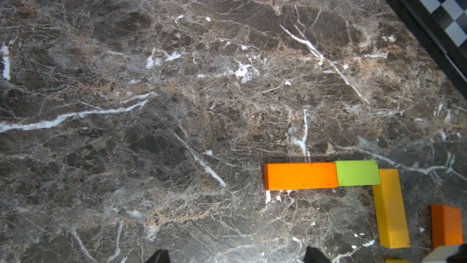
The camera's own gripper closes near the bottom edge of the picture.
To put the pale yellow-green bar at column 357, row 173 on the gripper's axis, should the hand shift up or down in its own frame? down
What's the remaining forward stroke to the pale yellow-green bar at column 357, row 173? around 12.8 centimetres
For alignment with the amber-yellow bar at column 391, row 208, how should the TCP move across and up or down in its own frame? right by 19.7 centimetres, down by 6.9 centimetres
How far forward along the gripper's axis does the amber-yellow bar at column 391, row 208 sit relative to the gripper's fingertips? around 10.8 centimetres
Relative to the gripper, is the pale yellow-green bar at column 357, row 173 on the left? no
